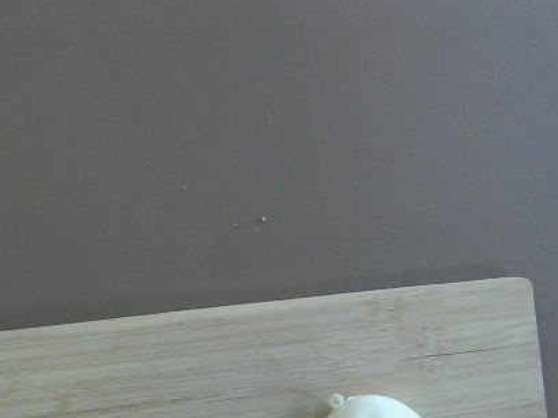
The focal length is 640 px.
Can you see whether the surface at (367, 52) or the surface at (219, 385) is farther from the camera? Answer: The surface at (367, 52)
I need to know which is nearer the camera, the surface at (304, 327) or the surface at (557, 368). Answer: The surface at (304, 327)
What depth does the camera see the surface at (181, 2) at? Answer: Around 32.9 centimetres
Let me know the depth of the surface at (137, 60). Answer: Around 32.1 centimetres
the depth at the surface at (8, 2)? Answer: Around 30.5 centimetres
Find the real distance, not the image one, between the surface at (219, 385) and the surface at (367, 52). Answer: Around 19.4 centimetres
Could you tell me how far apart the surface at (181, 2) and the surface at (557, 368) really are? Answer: Around 28.9 centimetres
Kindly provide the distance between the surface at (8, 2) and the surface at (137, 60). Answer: Around 7.0 centimetres
